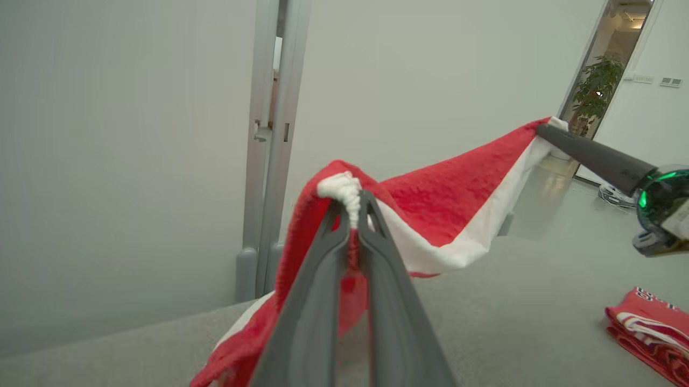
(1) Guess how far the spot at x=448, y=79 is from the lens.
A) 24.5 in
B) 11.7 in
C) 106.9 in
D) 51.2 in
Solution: A)
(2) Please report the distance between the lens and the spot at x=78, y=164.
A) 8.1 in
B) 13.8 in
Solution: B)
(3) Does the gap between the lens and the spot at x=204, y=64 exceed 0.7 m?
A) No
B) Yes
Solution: A)
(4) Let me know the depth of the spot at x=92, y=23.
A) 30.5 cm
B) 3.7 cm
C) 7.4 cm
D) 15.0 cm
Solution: A)
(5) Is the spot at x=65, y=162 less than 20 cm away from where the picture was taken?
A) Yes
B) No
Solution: B)
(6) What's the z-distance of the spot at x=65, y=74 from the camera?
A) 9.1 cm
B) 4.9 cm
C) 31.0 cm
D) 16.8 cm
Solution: C)
